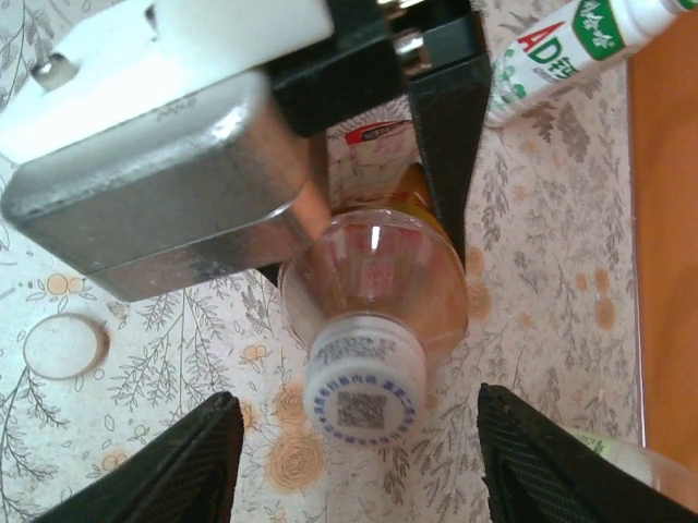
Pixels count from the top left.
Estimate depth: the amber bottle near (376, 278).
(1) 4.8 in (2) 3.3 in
1

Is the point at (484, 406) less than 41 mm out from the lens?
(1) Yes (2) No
2

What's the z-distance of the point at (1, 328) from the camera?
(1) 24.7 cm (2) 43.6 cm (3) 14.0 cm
1

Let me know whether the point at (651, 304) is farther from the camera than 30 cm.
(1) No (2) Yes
2

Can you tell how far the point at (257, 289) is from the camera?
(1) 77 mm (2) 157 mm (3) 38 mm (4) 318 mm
4

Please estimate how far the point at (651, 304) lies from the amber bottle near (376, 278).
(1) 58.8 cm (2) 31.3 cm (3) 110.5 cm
1

